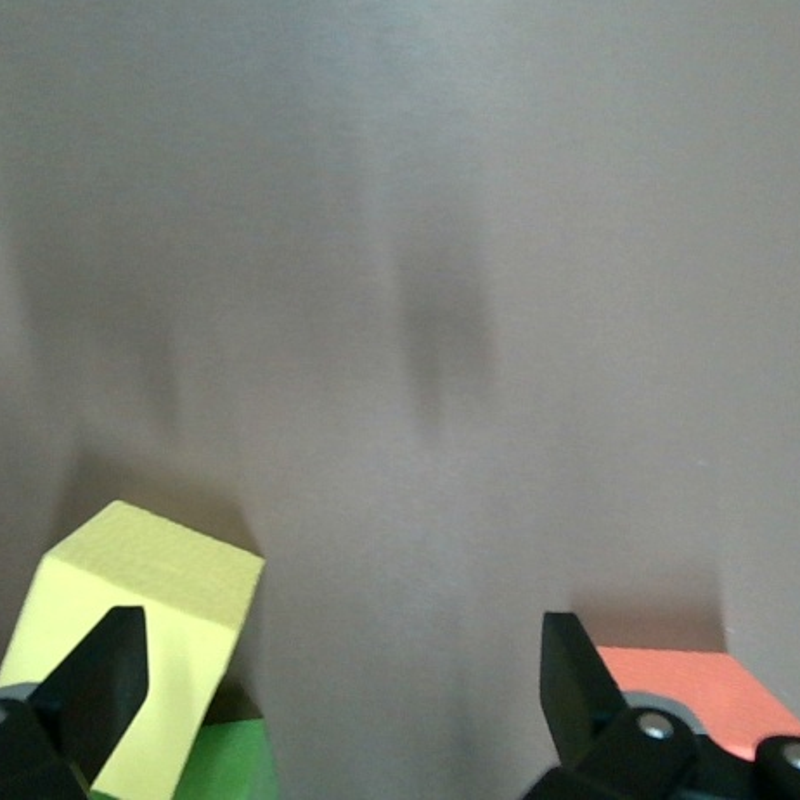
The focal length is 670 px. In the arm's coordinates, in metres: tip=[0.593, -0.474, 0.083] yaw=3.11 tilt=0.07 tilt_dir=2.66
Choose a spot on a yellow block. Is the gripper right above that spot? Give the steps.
Yellow block: at (160, 608)
Where the gripper would land: (346, 530)
Offset right in the image: about -0.052 m
Offset up in the image: about -0.001 m
Image right, in the arm's axes = (cos(yaw), sin(yaw)) = (cos(3.11), sin(3.11)) = (-1.000, 0.032)
Image up, in the arm's axes = (-sin(yaw), cos(yaw)) = (-0.032, -1.000)
Move = offset right * image right + offset up * image up = -0.052 * (-1.000, 0.032) + (-0.001) * (-0.032, -1.000) = (0.052, -0.001) m
Target = tip + move = (0.593, -0.474) + (0.052, -0.001) = (0.645, -0.475) m
Distance to move = sqrt(0.052^2 + (-0.001)^2) = 0.052 m
Lined up (within 0.02 m)? 0.052 >= 0.02, so no
